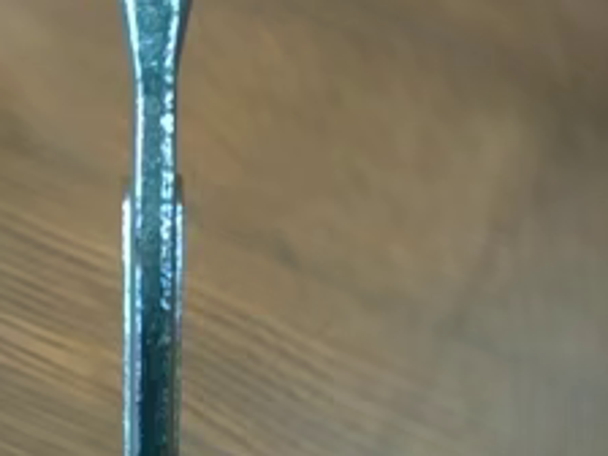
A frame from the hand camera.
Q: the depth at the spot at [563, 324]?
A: approximately 0.227 m
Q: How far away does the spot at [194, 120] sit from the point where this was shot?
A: approximately 0.207 m
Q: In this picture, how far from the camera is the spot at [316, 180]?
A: approximately 0.213 m
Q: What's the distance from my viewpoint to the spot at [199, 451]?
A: approximately 0.218 m
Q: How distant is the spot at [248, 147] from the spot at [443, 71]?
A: approximately 0.049 m
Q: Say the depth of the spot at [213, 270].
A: approximately 0.212 m
